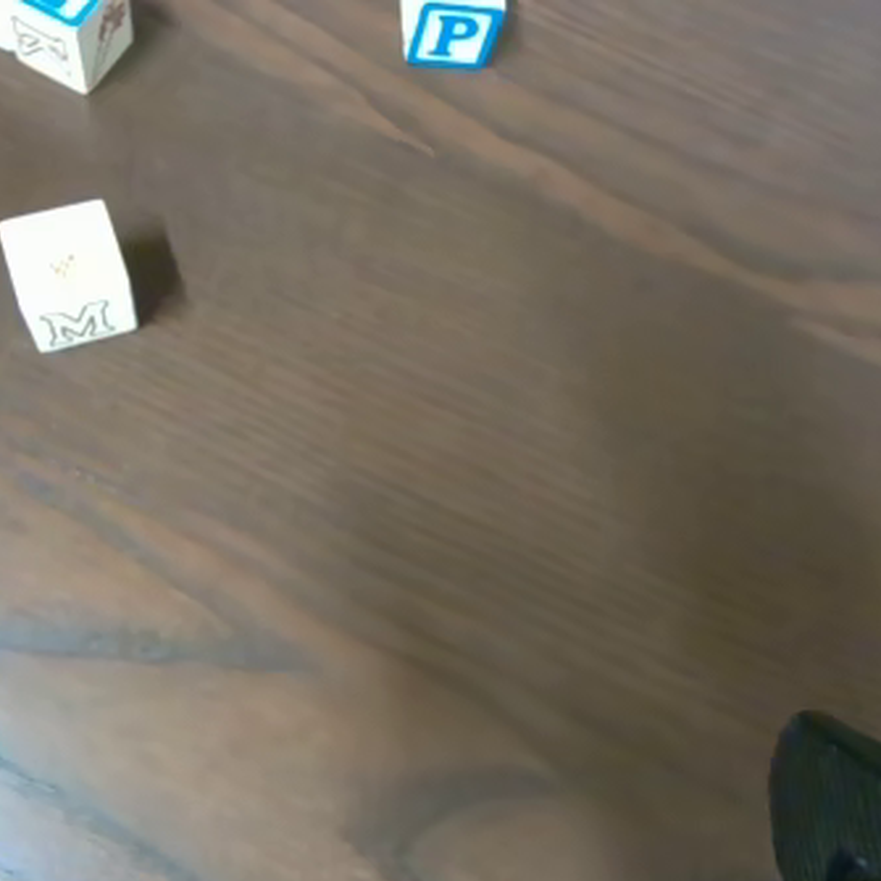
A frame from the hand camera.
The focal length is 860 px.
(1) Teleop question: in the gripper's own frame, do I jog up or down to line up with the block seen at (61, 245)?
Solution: Up.
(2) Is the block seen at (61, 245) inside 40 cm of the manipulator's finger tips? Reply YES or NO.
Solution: YES.
